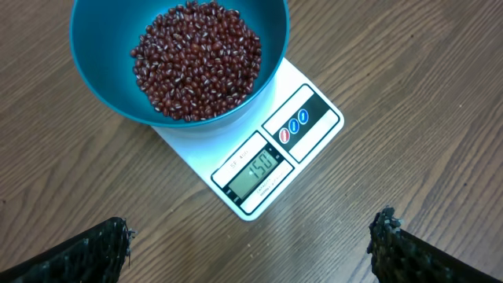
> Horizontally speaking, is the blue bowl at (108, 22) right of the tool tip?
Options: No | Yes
No
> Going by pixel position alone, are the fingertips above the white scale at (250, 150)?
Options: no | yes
no
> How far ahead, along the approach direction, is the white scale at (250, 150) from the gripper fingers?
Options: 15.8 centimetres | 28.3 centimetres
15.8 centimetres
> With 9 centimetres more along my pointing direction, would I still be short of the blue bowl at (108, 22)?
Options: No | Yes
Yes
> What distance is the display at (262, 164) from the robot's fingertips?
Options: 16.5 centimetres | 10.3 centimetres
16.5 centimetres
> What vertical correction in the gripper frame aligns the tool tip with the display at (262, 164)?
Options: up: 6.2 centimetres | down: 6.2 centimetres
down: 6.2 centimetres
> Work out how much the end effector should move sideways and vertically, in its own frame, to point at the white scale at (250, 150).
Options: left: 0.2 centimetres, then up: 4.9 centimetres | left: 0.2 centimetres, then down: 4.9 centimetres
left: 0.2 centimetres, then down: 4.9 centimetres
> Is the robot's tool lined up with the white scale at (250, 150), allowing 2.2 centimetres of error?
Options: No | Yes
No
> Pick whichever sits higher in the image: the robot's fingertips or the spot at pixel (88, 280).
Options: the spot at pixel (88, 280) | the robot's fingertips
the robot's fingertips
